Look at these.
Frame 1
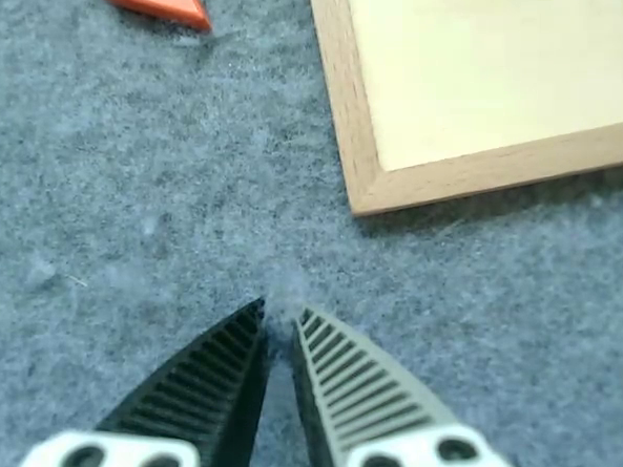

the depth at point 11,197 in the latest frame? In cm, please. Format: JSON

{"estimate_cm": 14.3}

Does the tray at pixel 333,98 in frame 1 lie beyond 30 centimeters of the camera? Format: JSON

{"estimate": false}

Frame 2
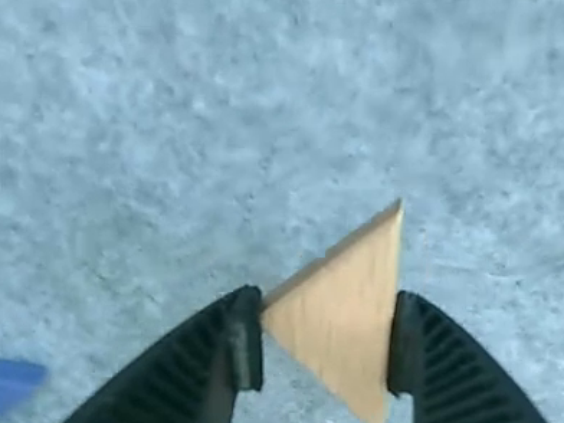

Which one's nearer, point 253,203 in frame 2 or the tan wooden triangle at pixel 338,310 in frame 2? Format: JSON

{"estimate": "tan wooden triangle at pixel 338,310 in frame 2"}

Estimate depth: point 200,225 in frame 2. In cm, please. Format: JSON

{"estimate_cm": 15.8}

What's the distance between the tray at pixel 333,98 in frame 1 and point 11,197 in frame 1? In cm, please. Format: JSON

{"estimate_cm": 10.2}

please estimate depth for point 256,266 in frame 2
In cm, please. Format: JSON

{"estimate_cm": 16.2}

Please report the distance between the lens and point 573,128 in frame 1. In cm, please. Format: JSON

{"estimate_cm": 12.6}

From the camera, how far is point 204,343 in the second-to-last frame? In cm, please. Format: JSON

{"estimate_cm": 10.6}

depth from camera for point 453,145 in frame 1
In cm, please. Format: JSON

{"estimate_cm": 12.9}

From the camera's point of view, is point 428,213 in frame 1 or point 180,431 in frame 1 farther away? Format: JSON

{"estimate": "point 428,213 in frame 1"}

